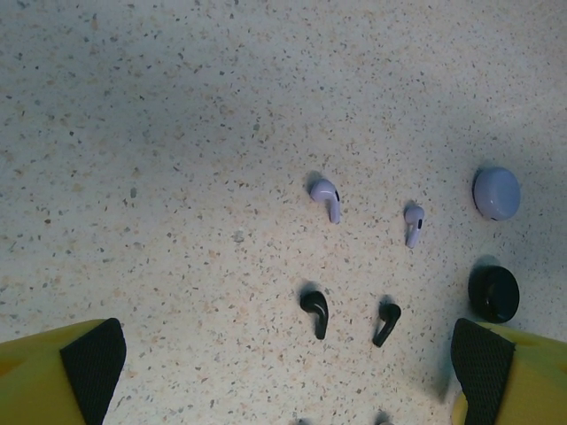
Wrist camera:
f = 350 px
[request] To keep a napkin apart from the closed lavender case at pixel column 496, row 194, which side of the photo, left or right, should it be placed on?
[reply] left
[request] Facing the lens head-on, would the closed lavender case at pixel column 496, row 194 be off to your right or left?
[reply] left
